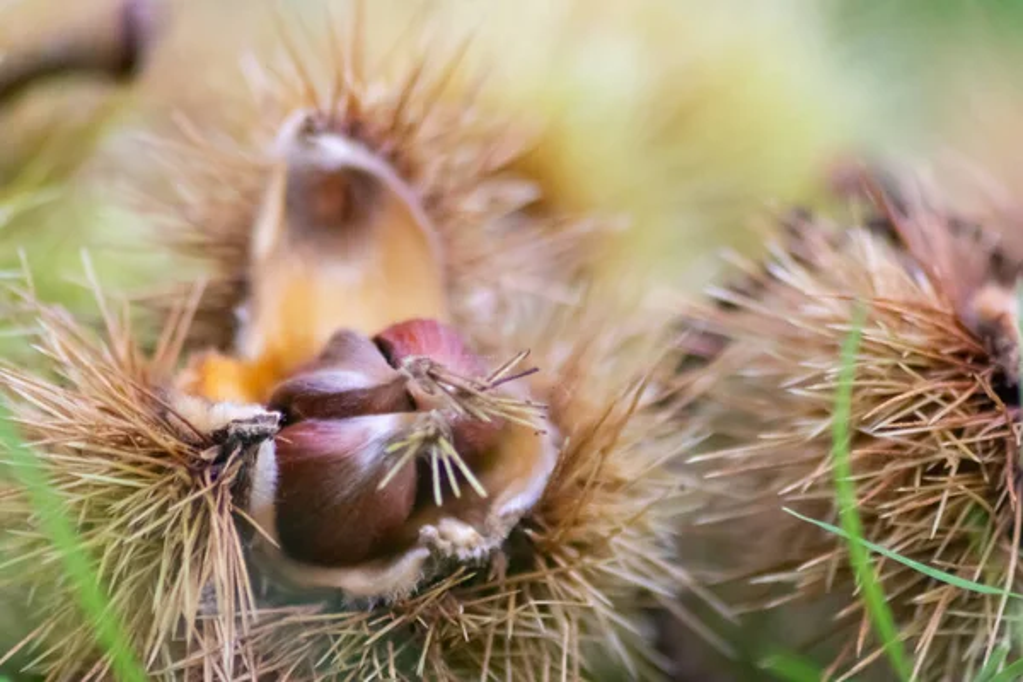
What is the length of the pale inner husk near 358,304 at its widest or tallest, whichever is longer in centimetres? A rough figure will do. Just the number.
Answer: 7
the brown chestnut nut near 341,490 how wide
Answer in centimetres. A rough figure will do. Just the number.
Answer: 2
camera to the brown chestnut nut near 341,490 distance pls
Answer in centimetres. A rough figure will do. Just the number.
Answer: 20
gripper aperture needed for the pale inner husk near 358,304 in centimetres? A rough figure will do. Just the number.
Answer: 4
What's the minimum gripper opening that fits around the chestnut cluster in centimetres? A rough figure will do. Just the number.
Answer: 4
